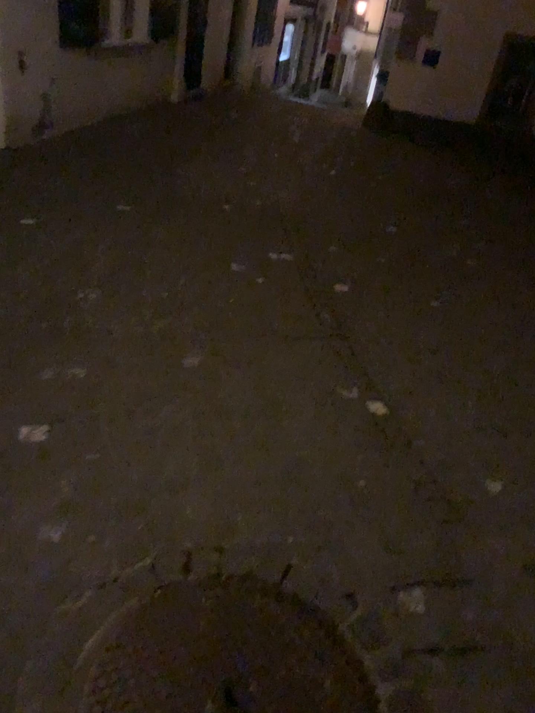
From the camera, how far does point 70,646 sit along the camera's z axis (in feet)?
4.73

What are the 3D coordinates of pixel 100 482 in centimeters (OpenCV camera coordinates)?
(-57, 46, 202)

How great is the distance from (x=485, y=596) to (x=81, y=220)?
3.67 metres

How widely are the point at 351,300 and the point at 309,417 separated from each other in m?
1.49

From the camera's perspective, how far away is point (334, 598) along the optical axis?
1.72 m

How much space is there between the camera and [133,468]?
6.93 ft

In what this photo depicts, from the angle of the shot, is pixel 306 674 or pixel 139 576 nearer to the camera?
pixel 306 674

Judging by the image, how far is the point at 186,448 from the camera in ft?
7.42

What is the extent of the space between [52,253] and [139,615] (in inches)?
109

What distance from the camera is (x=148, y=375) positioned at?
106 inches

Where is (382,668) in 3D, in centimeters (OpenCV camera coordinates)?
(30, 82, 152)

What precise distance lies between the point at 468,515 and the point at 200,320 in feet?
5.78

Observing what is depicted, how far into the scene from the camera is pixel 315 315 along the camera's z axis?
3627mm

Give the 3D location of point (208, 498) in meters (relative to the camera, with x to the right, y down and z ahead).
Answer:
(-0.20, 0.52, 2.03)

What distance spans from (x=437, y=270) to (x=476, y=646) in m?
3.36

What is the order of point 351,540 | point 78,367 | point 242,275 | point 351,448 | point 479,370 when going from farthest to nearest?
point 242,275, point 479,370, point 78,367, point 351,448, point 351,540

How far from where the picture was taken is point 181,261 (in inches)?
158

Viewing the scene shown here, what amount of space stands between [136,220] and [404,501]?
3222mm

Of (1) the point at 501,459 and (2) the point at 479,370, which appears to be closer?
(1) the point at 501,459

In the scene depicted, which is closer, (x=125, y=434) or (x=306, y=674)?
(x=306, y=674)

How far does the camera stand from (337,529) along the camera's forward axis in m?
1.99

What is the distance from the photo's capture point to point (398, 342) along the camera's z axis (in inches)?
134

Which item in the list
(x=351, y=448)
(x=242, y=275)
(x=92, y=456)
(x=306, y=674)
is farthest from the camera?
(x=242, y=275)
